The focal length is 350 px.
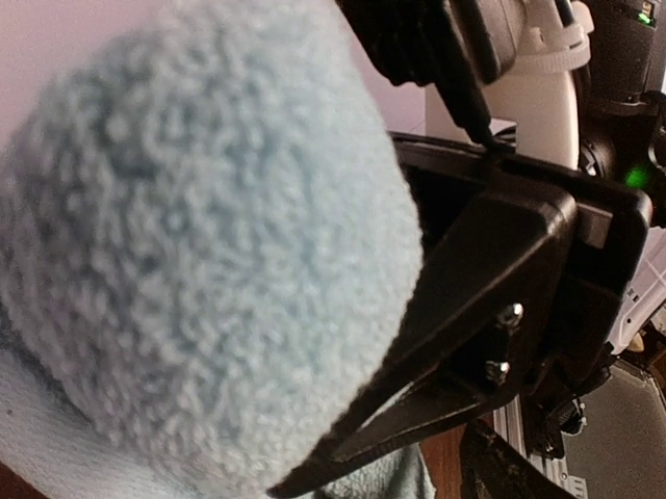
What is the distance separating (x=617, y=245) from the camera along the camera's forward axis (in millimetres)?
68

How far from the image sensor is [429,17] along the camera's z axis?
0.190 feet

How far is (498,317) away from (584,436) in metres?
0.534

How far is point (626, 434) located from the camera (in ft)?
1.396

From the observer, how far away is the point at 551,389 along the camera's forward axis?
414 millimetres

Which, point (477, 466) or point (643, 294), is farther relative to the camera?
point (643, 294)

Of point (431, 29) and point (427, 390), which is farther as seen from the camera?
point (427, 390)

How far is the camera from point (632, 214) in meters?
0.064

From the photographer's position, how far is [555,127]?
0.256 ft

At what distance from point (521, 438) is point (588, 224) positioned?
42.7 centimetres

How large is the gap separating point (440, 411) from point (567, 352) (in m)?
0.045

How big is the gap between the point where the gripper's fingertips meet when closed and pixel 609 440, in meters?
0.590

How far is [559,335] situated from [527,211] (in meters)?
0.045

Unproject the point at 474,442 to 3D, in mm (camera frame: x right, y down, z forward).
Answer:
(36, 49, 82)

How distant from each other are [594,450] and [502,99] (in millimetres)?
563

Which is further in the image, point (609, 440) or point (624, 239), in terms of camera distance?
point (609, 440)

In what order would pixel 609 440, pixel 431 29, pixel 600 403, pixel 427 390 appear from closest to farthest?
1. pixel 431 29
2. pixel 427 390
3. pixel 609 440
4. pixel 600 403

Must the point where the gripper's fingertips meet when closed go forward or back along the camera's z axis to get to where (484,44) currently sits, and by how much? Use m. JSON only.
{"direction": "back", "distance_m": 0.036}

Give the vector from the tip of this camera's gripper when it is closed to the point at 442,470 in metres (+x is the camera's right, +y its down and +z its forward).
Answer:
(0.105, 0.169, 0.220)

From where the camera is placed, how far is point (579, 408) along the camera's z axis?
0.432 meters

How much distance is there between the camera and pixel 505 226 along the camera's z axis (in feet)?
0.229

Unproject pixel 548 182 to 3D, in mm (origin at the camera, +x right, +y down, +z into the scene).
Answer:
(55, -21, 80)

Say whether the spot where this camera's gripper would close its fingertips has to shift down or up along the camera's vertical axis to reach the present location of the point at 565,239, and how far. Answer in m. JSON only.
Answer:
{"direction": "up", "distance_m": 0.058}

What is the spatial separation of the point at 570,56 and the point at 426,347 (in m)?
0.078

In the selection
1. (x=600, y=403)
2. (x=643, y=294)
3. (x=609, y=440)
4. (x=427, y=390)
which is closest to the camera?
(x=427, y=390)

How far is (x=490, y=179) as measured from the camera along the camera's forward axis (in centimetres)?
8.1

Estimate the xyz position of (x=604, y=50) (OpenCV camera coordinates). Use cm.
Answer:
(9.6, -7.7, 8.7)
